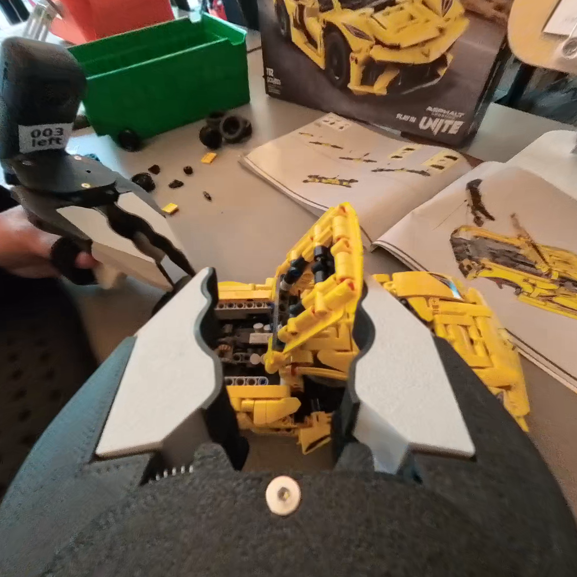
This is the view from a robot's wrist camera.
1. Is the spot at column 295, row 332 in front of the spot at column 386, row 446, as seen from the camera? True or false?
False
2. Estimate how far from the lens the green bin at column 165, row 73 is.
About 46.7 cm.
3. From this vantage point, how far off is the spot at column 99, row 16?
Close to 78.4 cm.
4. What's the z-distance of the spot at column 568, row 177 from the camera?
It's 35.0 cm away.
5. What's the range from the camera to the spot at column 421, row 144?
The camera is 40.4 cm from the spot at column 421, row 144.
